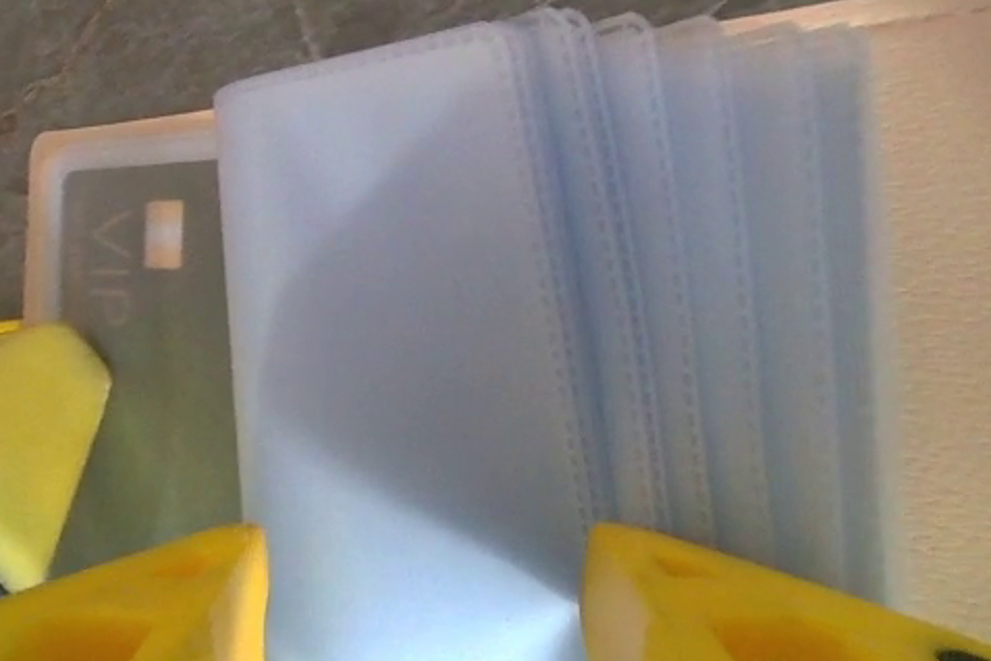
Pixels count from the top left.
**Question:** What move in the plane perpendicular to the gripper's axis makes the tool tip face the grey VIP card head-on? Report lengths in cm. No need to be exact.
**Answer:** left: 5, up: 2

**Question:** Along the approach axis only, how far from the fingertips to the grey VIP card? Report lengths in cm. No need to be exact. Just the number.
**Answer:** 5

